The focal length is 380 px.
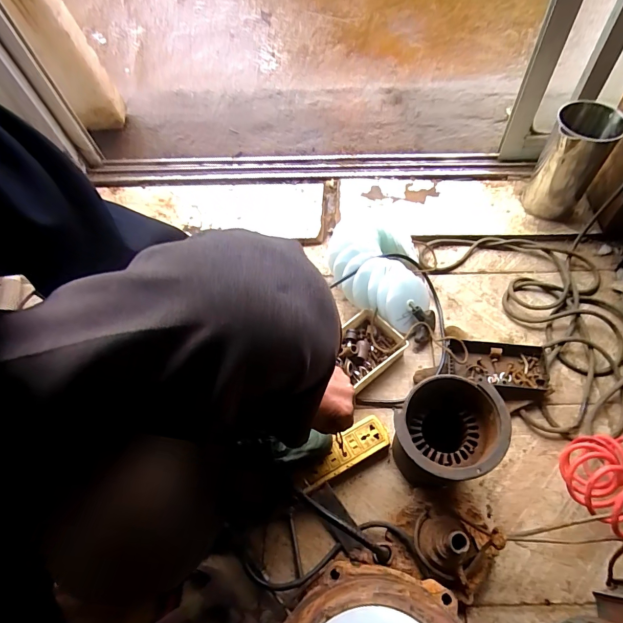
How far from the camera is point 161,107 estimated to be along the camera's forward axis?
3.794 ft

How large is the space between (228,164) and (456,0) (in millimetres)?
1024

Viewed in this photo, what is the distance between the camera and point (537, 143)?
36.65 inches

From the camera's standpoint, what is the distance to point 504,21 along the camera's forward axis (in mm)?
1257

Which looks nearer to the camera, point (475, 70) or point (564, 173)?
point (564, 173)

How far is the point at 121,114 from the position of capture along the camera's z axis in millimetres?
1136

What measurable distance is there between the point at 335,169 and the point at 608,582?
39.21 inches

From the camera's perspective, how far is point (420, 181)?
967mm

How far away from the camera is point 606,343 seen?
2.287ft

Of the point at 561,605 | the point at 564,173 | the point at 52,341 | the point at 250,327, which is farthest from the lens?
the point at 564,173

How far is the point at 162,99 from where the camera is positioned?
116.1cm

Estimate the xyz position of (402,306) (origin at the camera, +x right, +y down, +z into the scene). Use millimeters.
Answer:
(180, -8, 728)

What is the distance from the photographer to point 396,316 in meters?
0.724

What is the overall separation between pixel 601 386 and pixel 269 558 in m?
0.660

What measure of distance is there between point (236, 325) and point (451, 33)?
4.669 ft

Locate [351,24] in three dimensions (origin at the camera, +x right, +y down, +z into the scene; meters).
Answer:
(0.139, -0.919, 1.297)

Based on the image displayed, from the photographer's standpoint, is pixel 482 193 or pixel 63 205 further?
pixel 482 193

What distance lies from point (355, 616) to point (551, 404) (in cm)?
58.7

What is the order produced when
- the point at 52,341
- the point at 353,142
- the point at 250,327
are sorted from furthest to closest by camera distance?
the point at 353,142 → the point at 52,341 → the point at 250,327

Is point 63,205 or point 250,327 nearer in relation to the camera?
point 250,327

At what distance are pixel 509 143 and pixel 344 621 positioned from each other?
106.4 centimetres

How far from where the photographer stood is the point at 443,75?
108.9 cm

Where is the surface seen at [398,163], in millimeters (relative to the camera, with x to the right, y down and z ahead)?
(230, -378, 995)
